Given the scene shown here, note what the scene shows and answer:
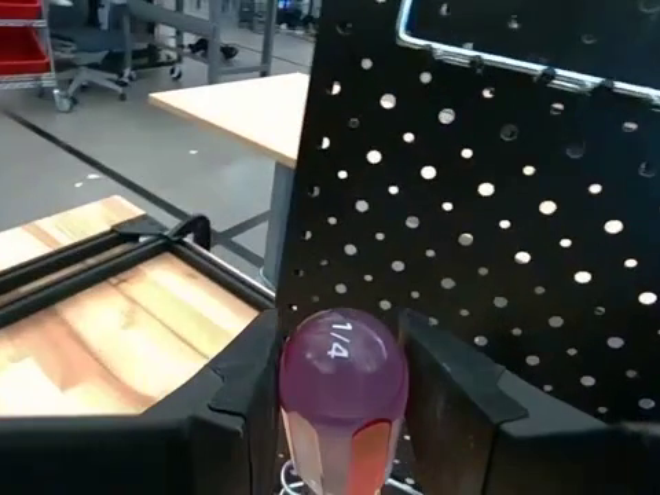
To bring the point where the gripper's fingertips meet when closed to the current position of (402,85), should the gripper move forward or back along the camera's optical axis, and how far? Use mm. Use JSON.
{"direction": "forward", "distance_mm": 79}

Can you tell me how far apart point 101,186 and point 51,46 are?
1.375 m

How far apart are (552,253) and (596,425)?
156 millimetres

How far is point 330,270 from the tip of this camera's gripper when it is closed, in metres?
0.134

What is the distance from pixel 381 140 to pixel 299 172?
0.045 m

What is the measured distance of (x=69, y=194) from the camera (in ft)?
7.427

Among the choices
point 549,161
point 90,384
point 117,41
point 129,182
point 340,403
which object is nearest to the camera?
point 340,403

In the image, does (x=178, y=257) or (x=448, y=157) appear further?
(x=178, y=257)

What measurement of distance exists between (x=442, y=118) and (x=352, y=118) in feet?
0.128

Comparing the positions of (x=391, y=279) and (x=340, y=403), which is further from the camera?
(x=391, y=279)

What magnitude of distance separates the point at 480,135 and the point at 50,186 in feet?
8.670

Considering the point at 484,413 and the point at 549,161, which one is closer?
the point at 484,413

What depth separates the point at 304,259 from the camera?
0.245m

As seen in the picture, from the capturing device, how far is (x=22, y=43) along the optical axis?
2.864 m

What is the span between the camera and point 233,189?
2635mm

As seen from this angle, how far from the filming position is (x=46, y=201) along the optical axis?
217.1 cm

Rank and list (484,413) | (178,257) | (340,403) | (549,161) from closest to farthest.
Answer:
(484,413) < (340,403) < (549,161) < (178,257)

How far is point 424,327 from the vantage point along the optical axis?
0.095m

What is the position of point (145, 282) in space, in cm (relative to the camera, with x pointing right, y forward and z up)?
(-24.4, 56.9, -4.6)

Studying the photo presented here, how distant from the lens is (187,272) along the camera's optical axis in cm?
60.2

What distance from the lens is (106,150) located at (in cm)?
276.7

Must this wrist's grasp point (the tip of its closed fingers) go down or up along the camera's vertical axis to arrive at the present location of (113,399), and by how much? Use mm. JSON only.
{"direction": "down", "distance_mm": 130}

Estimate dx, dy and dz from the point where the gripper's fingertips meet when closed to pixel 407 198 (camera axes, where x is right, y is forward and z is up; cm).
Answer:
(3.3, 10.1, 4.2)

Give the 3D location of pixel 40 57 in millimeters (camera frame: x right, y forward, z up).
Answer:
(-2038, 2970, 1342)

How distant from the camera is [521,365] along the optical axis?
0.229 m

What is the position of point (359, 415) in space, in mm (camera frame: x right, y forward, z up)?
(5, 84, -32)

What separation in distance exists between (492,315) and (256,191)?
251.5 centimetres
